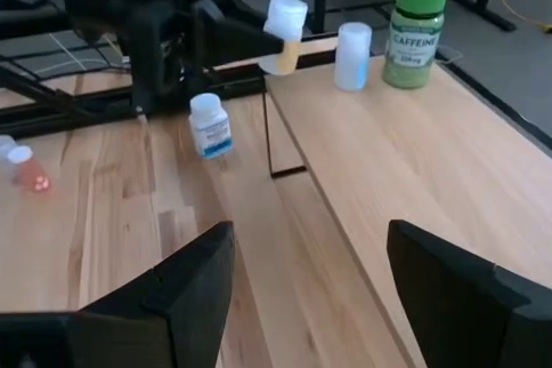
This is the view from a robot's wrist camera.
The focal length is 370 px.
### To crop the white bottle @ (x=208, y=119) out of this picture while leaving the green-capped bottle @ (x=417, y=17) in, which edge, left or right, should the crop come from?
Left

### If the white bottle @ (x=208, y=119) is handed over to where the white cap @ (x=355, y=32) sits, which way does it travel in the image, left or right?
Right

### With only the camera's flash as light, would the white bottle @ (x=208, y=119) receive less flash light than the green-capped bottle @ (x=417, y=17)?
Yes

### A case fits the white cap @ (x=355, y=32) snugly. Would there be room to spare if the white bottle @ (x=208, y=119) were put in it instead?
No

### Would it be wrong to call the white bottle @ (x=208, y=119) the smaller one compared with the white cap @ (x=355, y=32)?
Yes

